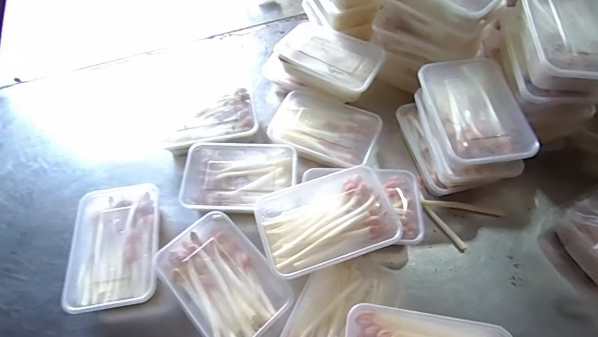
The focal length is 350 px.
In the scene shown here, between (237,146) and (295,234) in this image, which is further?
(237,146)

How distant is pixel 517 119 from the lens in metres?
0.443

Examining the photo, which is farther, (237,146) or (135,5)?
(135,5)

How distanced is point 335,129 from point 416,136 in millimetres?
131

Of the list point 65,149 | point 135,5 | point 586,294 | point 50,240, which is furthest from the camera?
point 135,5

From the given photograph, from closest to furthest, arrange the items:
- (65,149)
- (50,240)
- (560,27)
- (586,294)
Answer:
(560,27) → (586,294) → (50,240) → (65,149)

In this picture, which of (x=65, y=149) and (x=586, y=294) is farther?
(x=65, y=149)

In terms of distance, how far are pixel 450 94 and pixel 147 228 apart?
0.453 m

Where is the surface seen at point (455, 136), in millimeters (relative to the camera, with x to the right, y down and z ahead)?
(200, -41, 443)

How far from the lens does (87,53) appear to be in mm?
732

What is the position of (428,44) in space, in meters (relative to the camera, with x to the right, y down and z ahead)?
(0.195, -0.187, 0.520)

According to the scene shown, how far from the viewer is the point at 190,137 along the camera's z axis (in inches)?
21.19

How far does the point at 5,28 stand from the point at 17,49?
52 millimetres

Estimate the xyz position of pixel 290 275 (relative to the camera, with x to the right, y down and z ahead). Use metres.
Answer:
(-0.010, 0.124, 0.400)

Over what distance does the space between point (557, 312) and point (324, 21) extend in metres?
0.554

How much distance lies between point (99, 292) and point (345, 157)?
0.375 meters

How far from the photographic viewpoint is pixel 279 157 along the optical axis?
0.524 m

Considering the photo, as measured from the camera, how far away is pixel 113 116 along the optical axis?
614 mm

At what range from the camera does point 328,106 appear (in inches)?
22.71

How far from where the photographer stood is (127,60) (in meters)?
0.660

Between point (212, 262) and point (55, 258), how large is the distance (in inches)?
9.25

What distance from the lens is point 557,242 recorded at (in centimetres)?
48.8

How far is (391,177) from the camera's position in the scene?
503 mm
